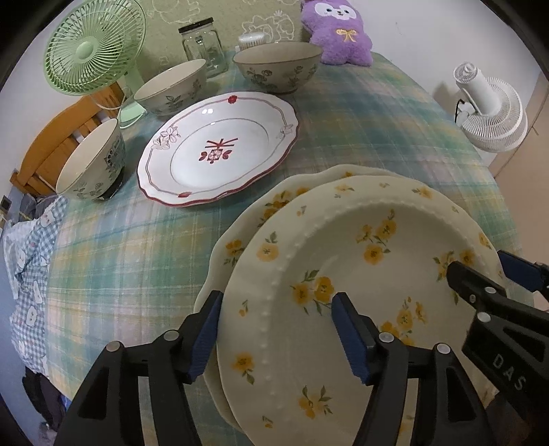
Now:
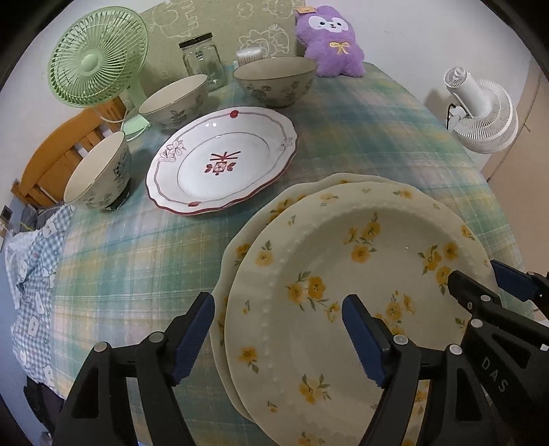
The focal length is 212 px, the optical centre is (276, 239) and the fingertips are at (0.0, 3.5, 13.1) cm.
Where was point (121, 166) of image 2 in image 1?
[113, 155]
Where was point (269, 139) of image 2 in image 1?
[268, 125]
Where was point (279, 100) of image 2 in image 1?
[281, 86]
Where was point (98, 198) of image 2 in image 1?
[89, 188]
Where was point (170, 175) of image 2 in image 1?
[163, 163]
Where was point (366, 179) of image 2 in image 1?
[373, 173]
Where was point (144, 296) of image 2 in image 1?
[134, 291]
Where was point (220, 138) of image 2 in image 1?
[216, 124]
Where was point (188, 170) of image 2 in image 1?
[182, 158]
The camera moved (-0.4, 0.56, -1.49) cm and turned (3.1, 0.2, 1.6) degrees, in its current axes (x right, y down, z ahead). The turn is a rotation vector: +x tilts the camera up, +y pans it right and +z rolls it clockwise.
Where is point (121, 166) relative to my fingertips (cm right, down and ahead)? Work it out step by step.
Same point in image 1: (113, 155)
Lens distortion: too large to triangulate
Estimated depth ≈ 19.8 cm
Right of the camera ≈ -19.2 cm
Down from the camera ≈ -9.0 cm
From the fingertips = (right, down, depth) - fingertips = (-19.2, -9.0, 19.8) - (0.0, 3.5, 13.1) = (-19.2, -12.5, 6.7) cm
Is that point where the fingertips would close? no
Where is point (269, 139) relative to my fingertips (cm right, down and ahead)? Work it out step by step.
Same point in image 1: (268, 125)
Lens distortion: too large to triangulate
Estimated depth ≈ 22.8 cm
Right of the camera ≈ -0.9 cm
Down from the camera ≈ -11.8 cm
From the fingertips = (right, down, depth) - fingertips = (-0.9, -11.8, 22.8) - (0.0, 3.5, 13.1) = (-0.9, -15.3, 9.7) cm
Is that point where the fingertips would close? no
